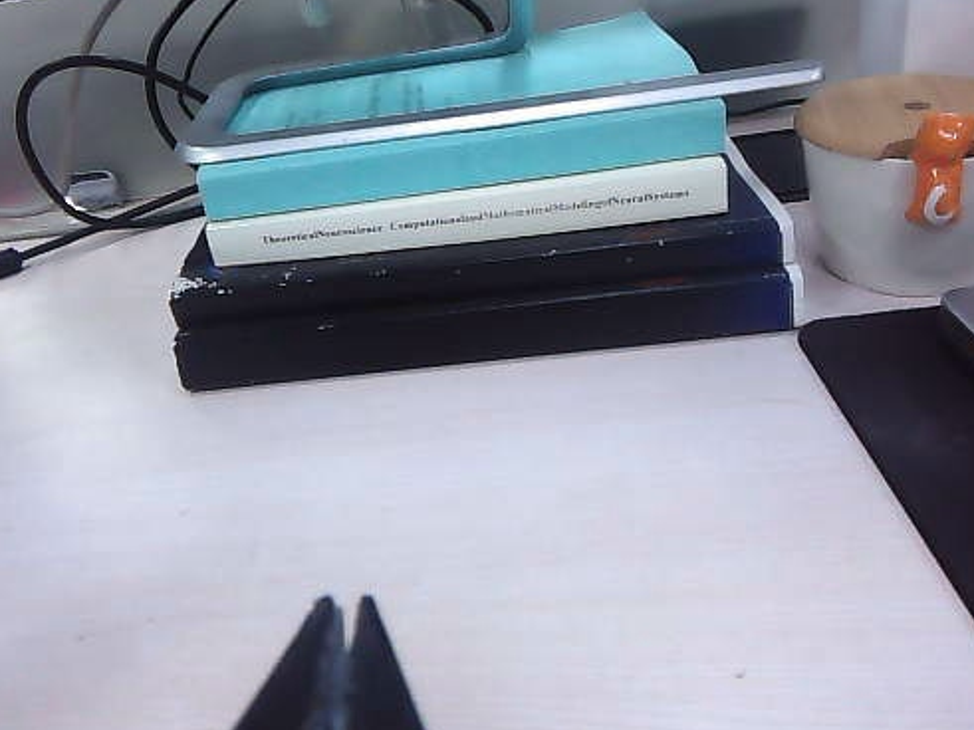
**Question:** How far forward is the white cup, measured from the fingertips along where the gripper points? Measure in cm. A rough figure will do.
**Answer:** approx. 30 centimeters

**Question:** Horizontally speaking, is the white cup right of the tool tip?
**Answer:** yes

